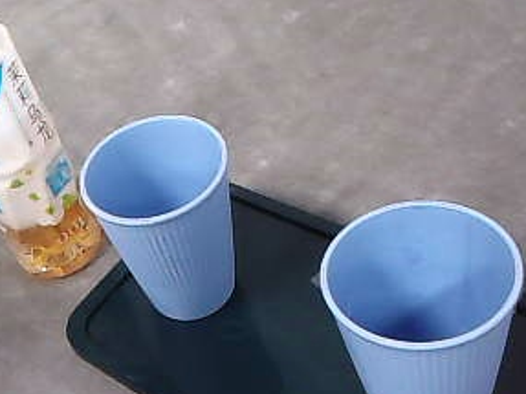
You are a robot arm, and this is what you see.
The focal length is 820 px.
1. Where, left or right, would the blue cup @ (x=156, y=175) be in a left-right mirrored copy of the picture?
Right.
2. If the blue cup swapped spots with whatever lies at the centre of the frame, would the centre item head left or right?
Left.
